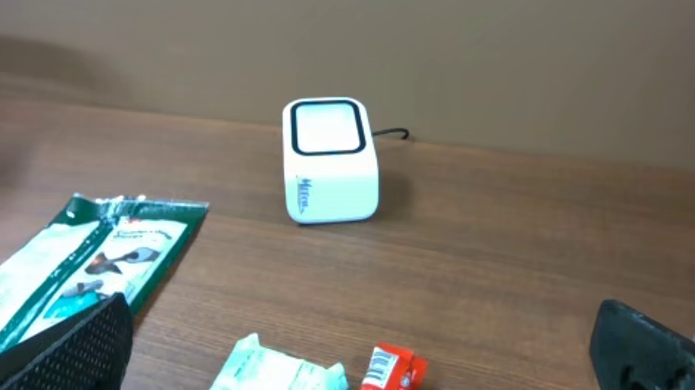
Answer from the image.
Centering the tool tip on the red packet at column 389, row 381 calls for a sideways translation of 0.015 meters to the right.
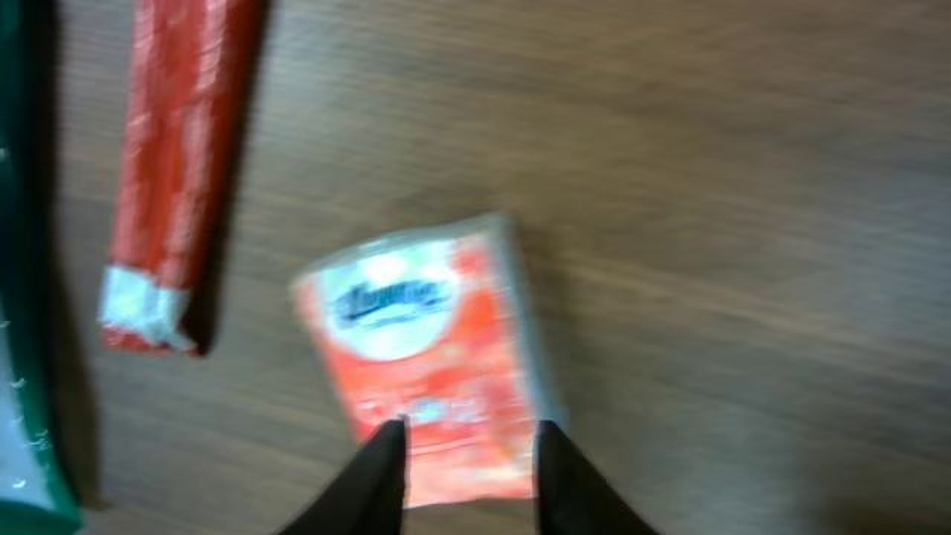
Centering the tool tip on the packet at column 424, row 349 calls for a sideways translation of 0.012 meters to the left.
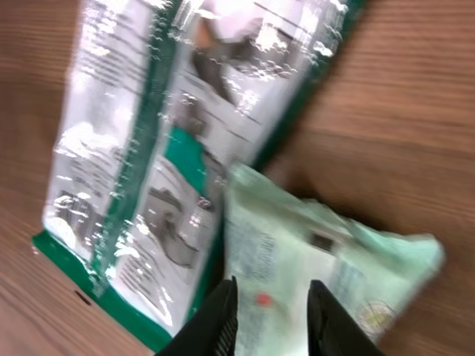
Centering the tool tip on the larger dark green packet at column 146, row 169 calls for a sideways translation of 0.068 meters to the left.
